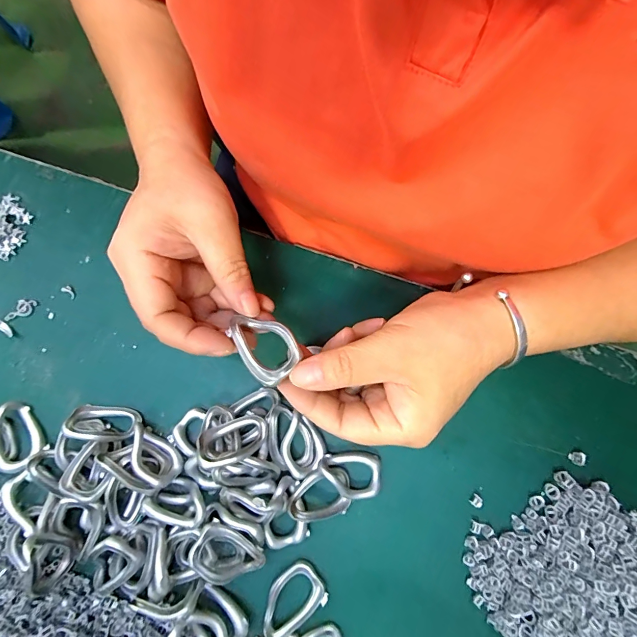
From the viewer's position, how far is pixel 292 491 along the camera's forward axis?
0.254 m

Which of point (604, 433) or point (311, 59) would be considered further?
point (604, 433)

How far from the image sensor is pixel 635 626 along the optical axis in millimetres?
235

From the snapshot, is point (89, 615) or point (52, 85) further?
point (52, 85)

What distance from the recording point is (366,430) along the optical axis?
0.626ft

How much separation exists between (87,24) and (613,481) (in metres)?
0.473

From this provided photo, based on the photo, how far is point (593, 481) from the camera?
0.264 meters

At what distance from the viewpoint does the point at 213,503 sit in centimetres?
25.3

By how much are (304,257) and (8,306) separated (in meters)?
0.229

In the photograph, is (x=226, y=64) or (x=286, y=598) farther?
(x=286, y=598)

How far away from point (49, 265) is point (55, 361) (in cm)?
7.6

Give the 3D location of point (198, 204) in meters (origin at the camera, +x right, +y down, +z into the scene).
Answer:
(-0.063, -0.059, 0.195)

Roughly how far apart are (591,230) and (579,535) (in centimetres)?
20.3

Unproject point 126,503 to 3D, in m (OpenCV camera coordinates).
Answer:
(-0.132, 0.127, 0.257)

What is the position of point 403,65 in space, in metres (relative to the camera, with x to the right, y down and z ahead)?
(0.033, -0.099, 0.146)

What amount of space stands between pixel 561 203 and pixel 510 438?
0.595 feet

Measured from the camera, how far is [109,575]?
0.808ft

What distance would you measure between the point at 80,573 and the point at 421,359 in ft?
0.877

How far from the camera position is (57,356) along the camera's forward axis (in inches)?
11.10

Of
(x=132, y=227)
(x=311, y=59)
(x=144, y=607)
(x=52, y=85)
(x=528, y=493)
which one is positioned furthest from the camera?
(x=52, y=85)

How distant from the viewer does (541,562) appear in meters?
0.244

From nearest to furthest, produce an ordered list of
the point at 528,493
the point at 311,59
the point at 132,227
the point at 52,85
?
the point at 311,59 → the point at 132,227 → the point at 528,493 → the point at 52,85

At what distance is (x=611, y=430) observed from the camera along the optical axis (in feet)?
0.909
